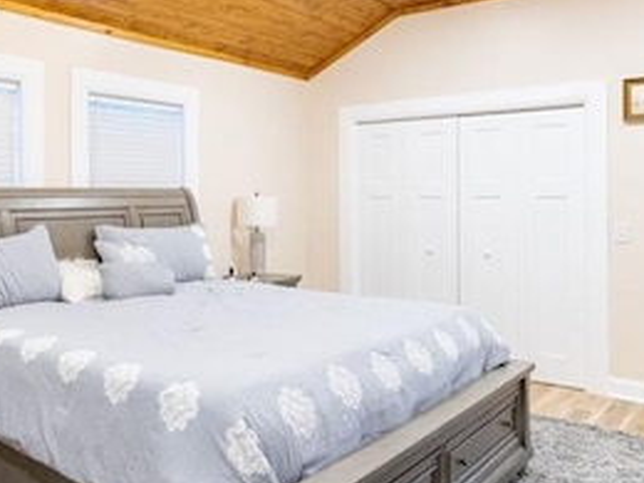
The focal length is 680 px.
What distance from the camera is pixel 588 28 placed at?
4.77 m

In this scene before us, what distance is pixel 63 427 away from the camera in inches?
88.5

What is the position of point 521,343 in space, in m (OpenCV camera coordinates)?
(1.41, 0.72, 5.19)

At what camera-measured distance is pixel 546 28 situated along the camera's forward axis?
16.1 ft

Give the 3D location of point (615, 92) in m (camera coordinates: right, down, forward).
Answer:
(1.90, -1.00, 4.71)

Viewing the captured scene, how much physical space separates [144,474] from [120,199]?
2582mm

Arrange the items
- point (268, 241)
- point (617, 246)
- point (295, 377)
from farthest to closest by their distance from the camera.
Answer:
point (268, 241)
point (617, 246)
point (295, 377)

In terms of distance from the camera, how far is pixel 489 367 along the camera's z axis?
3.27 m

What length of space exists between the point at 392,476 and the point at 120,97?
3.21 metres

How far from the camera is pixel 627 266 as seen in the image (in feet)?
15.5

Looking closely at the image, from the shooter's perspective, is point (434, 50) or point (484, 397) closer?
point (484, 397)

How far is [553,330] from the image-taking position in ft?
16.6

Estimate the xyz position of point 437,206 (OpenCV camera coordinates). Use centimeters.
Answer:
(87, -29, 548)

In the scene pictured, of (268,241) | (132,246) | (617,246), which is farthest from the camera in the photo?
(268,241)

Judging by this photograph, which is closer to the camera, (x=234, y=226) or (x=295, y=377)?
(x=295, y=377)

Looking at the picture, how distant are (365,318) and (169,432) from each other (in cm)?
126

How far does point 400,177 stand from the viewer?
5649 millimetres

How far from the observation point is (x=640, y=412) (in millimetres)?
4490

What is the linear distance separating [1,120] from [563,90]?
146 inches

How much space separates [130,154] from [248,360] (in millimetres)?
2721

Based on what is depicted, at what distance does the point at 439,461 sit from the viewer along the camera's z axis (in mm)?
2589

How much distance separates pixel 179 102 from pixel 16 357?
9.07 ft

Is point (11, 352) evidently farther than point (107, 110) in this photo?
No
